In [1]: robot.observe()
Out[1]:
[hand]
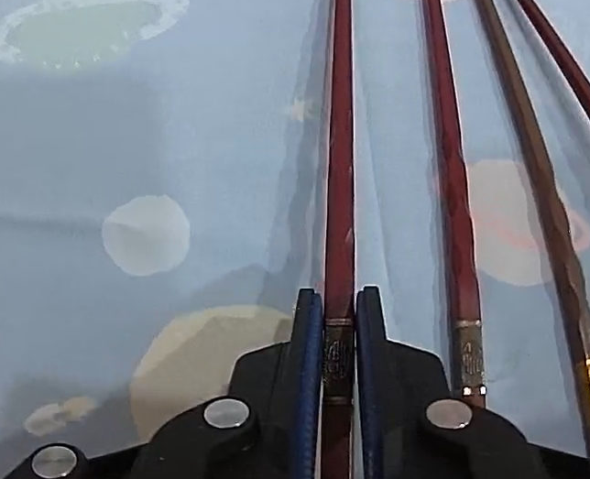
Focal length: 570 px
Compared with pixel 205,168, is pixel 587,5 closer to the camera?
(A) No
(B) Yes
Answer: (A) No
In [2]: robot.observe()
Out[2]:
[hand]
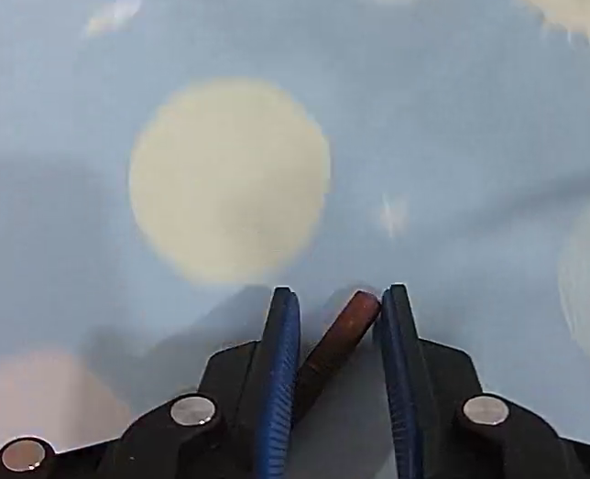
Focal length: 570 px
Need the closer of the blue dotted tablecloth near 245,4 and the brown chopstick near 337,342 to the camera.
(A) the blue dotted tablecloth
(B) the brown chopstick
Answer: (B) the brown chopstick
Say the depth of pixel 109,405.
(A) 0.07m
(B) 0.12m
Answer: (B) 0.12m
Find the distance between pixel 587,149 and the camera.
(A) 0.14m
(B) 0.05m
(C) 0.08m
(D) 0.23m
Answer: (A) 0.14m
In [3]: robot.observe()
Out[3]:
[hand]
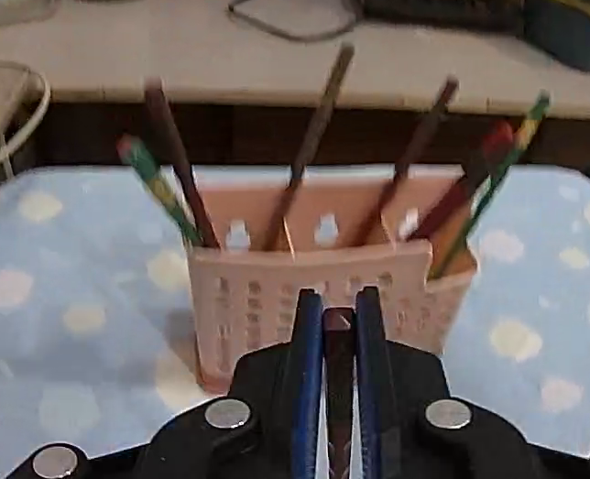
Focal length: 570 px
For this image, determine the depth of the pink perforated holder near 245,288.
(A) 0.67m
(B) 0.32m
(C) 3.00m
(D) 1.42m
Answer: (B) 0.32m
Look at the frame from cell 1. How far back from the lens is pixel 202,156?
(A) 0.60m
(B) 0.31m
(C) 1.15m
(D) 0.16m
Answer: (D) 0.16m
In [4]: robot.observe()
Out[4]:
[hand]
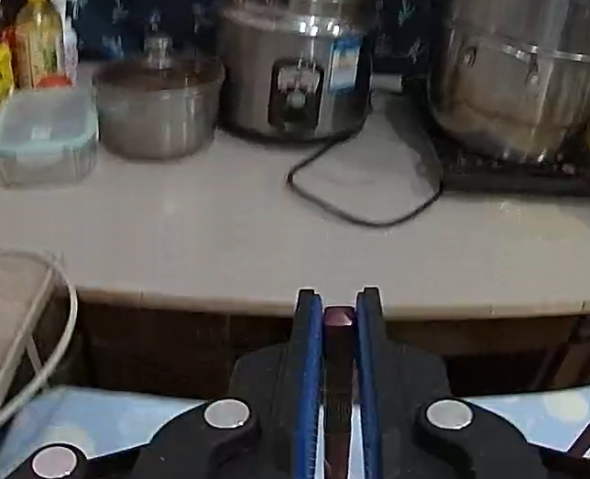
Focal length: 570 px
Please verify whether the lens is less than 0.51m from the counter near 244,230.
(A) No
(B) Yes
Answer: (A) No
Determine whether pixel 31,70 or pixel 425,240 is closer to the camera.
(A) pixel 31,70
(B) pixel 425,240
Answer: (B) pixel 425,240
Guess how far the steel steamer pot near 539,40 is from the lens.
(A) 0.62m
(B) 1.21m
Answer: (A) 0.62m
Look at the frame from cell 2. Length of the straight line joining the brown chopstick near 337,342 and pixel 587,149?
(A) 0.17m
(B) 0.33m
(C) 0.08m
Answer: (C) 0.08m
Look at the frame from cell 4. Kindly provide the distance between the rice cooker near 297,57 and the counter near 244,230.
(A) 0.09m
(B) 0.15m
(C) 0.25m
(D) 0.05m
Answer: (C) 0.25m
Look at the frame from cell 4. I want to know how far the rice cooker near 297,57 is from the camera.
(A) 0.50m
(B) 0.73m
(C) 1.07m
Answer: (B) 0.73m
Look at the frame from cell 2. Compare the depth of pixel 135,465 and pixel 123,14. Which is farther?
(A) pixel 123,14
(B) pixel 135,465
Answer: (A) pixel 123,14
